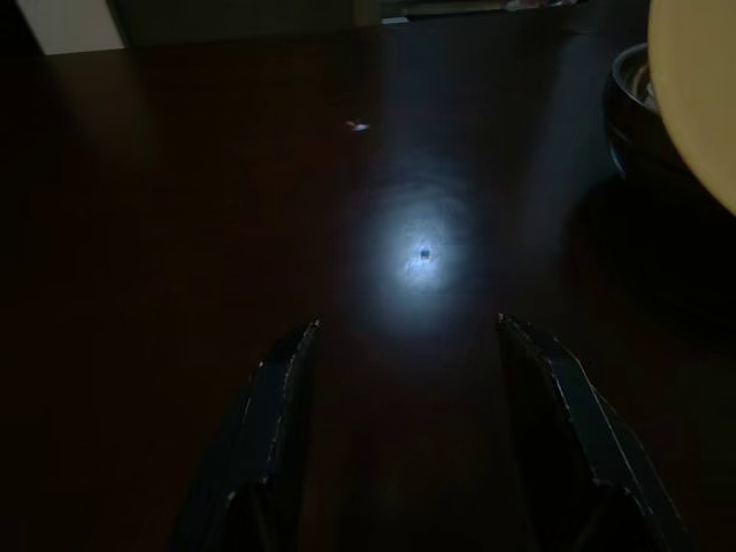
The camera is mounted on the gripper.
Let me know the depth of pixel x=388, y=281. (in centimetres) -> 24 centimetres, roughly.
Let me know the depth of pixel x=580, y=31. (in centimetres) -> 53 centimetres, roughly.
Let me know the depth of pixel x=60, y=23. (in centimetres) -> 85 centimetres, roughly.
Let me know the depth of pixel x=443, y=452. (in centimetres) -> 17 centimetres, roughly.
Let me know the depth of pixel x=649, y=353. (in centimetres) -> 20 centimetres, roughly.
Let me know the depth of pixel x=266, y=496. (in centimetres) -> 6 centimetres, roughly.
